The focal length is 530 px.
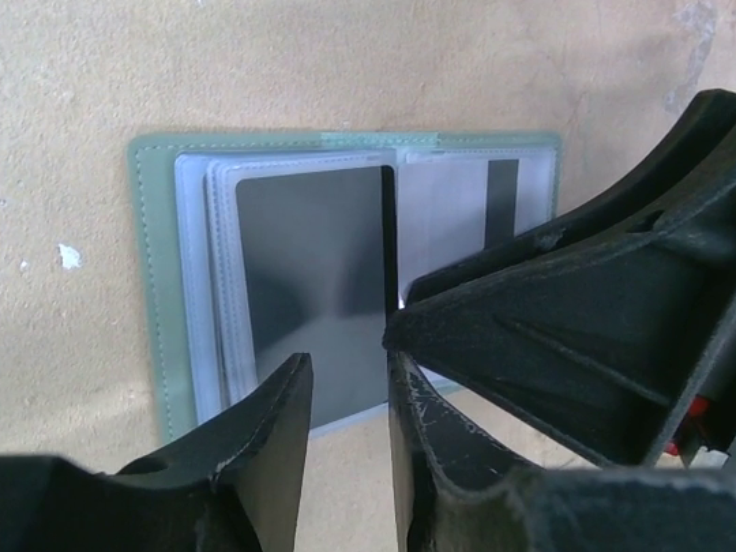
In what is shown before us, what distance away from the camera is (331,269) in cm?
17.4

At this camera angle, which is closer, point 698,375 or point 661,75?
point 698,375

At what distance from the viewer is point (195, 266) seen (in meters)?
0.164

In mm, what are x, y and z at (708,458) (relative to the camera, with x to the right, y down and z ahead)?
(88, 47, 134)

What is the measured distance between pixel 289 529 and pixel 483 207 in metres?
0.138

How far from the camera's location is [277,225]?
16.0cm

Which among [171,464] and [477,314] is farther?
[477,314]

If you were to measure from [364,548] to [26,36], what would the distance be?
8.45 inches

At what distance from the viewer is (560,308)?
0.143 metres

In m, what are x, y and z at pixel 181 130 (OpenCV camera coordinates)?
(-0.054, -0.042, 0.155)

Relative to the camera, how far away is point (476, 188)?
0.199 m

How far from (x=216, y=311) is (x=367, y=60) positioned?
0.095m

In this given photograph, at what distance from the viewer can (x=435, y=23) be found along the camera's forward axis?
0.183 meters

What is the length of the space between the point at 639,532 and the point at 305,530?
20.1 cm

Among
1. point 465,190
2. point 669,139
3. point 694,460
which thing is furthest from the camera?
point 465,190

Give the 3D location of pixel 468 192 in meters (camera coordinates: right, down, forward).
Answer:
(0.038, -0.031, 0.198)

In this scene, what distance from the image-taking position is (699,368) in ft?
0.411

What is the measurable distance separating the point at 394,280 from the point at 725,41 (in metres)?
0.213

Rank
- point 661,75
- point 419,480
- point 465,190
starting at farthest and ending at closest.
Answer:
1. point 661,75
2. point 465,190
3. point 419,480

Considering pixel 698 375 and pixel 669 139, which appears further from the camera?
pixel 669 139

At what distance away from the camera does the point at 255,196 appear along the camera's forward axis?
15.5 centimetres

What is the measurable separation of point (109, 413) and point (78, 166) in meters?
0.075

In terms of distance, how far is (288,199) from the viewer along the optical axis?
0.160 m
